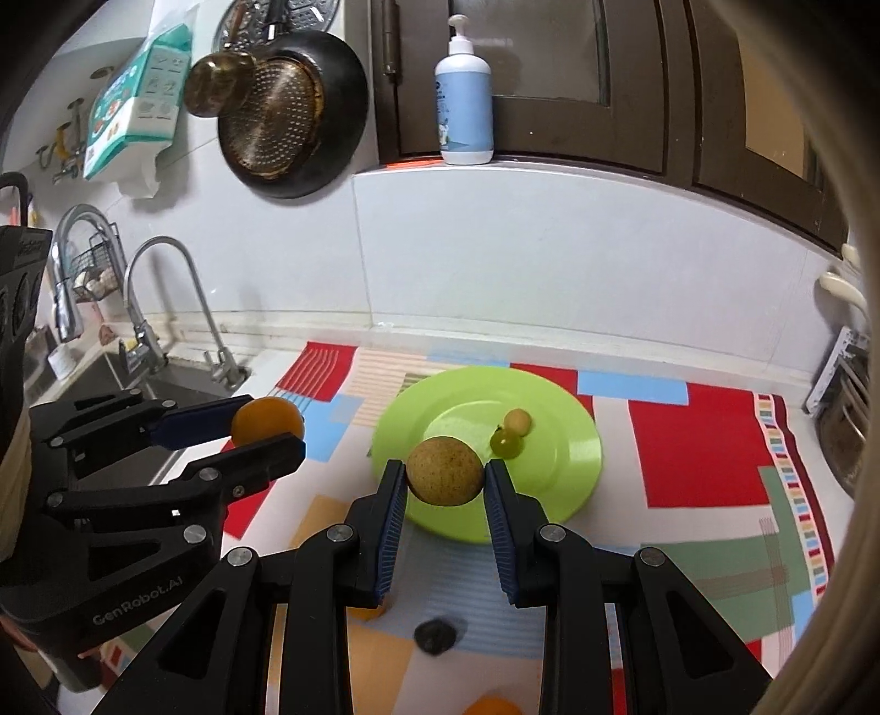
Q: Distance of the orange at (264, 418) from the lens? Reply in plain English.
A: The scene depth at the orange at (264, 418) is 129 mm.
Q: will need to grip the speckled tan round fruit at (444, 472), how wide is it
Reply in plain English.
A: The estimated width of the speckled tan round fruit at (444, 472) is 25 mm.
